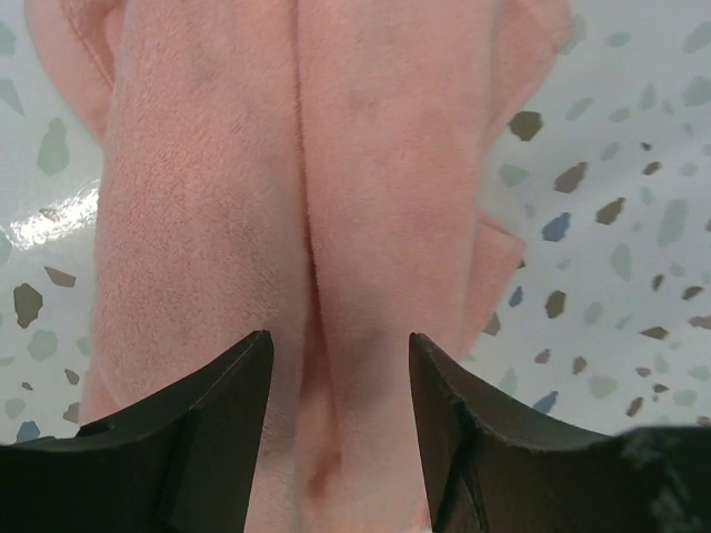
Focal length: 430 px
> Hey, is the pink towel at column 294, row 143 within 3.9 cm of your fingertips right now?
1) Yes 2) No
2) No
